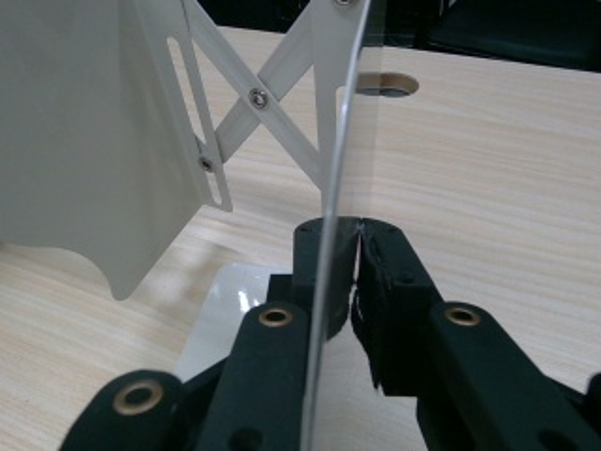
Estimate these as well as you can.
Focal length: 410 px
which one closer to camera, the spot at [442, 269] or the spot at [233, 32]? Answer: spot at [442, 269]
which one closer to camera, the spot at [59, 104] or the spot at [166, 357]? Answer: spot at [59, 104]
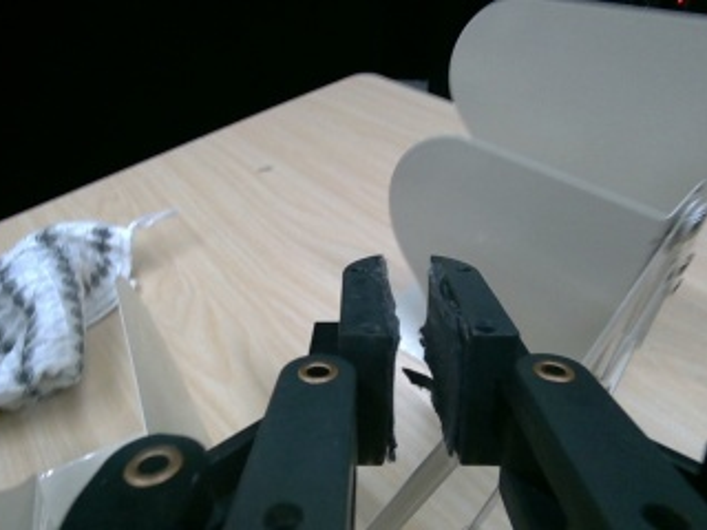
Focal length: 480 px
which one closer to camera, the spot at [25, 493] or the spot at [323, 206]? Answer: spot at [25, 493]
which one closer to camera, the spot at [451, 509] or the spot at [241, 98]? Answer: spot at [451, 509]
